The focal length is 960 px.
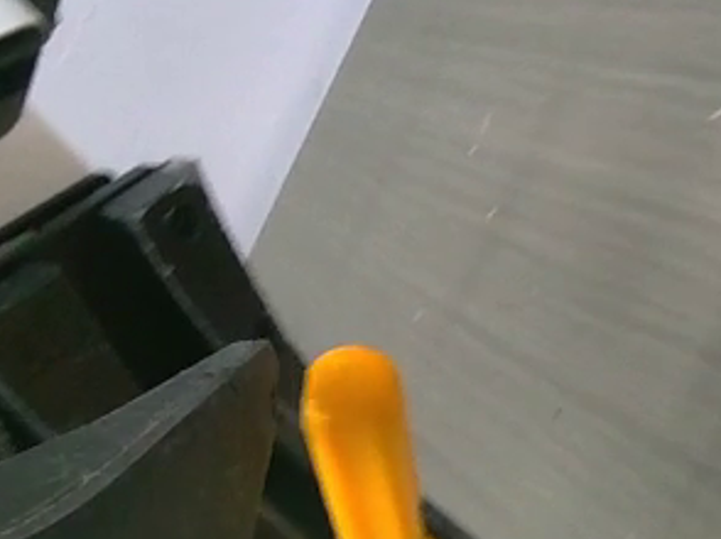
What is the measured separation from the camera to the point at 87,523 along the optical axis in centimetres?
9.1

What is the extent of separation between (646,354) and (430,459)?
0.14 m

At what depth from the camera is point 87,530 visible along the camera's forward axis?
0.298ft

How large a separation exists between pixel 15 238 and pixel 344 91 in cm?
53.6

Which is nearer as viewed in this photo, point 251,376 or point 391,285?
point 251,376

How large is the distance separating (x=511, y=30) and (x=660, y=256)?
220 millimetres

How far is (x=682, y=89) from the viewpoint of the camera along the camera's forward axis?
16.41 inches

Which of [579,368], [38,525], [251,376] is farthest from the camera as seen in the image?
[579,368]

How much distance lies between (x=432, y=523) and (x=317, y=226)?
49.1cm

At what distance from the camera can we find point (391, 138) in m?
0.64

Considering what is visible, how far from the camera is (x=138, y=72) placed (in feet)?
2.53

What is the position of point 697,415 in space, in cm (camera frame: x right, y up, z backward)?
(12.7, -5.6, -34.9)

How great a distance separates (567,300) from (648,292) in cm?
5.1

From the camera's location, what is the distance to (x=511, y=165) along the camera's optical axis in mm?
514

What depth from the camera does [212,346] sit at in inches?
8.58

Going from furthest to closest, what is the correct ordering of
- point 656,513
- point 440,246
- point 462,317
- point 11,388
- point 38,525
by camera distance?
point 440,246 > point 462,317 > point 656,513 > point 11,388 > point 38,525

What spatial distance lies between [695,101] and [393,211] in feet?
0.78

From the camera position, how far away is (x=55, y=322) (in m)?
0.20

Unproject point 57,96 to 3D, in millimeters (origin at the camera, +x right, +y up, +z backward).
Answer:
(-220, 129, -756)

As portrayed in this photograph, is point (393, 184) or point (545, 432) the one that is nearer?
point (545, 432)

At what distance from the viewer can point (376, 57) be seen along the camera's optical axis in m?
0.71

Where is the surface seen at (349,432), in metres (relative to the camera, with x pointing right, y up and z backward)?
(-0.001, -0.026, -0.159)
